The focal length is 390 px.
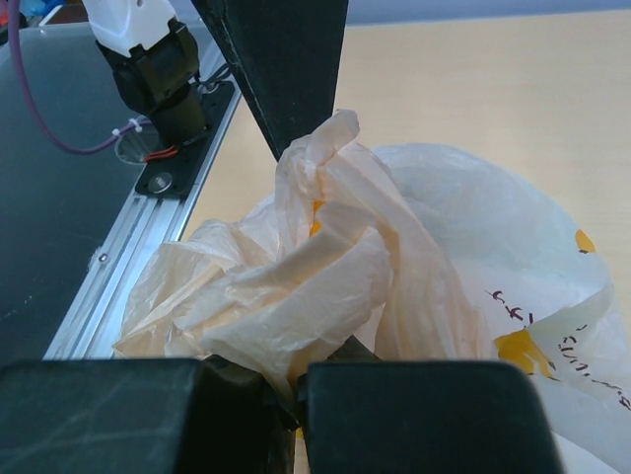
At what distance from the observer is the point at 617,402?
0.213m

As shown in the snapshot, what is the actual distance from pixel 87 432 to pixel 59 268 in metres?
0.486

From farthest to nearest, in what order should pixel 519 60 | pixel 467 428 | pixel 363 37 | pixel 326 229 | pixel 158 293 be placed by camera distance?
1. pixel 363 37
2. pixel 519 60
3. pixel 158 293
4. pixel 326 229
5. pixel 467 428

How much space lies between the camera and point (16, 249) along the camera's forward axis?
1.511 feet

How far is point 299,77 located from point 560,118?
40.7 cm

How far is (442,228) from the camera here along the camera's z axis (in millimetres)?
218

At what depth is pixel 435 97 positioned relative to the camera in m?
0.464

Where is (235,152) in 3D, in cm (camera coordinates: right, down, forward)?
(-10.1, -10.7, 47.8)

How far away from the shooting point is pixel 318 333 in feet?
0.263

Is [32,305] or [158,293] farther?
[32,305]

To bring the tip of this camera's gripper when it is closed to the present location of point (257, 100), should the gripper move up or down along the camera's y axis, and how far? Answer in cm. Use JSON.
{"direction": "up", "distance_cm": 5.8}

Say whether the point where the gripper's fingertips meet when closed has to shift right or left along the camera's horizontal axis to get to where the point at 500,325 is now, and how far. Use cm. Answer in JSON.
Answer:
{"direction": "right", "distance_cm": 9.1}

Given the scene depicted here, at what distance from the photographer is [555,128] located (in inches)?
15.98

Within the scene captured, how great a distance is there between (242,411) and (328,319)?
0.118ft

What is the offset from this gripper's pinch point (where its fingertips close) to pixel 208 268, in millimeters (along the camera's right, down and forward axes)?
(-40, -7, 13)

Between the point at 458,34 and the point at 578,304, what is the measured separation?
1.471 ft

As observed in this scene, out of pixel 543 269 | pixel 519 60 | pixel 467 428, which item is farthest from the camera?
pixel 519 60

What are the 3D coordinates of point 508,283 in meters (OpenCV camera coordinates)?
(0.099, 0.023, 0.201)

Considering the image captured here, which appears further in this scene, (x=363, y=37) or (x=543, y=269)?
(x=363, y=37)

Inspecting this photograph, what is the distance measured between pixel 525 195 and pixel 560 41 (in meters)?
0.369

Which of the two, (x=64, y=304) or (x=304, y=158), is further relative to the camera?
(x=64, y=304)

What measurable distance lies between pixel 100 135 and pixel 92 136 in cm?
1.3

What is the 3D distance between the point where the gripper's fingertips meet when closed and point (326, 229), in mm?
62

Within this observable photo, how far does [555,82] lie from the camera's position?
44.1 cm

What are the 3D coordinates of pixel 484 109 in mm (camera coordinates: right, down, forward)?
(190, -148, 440)

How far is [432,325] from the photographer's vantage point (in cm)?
11.8

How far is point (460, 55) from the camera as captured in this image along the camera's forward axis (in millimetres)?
496
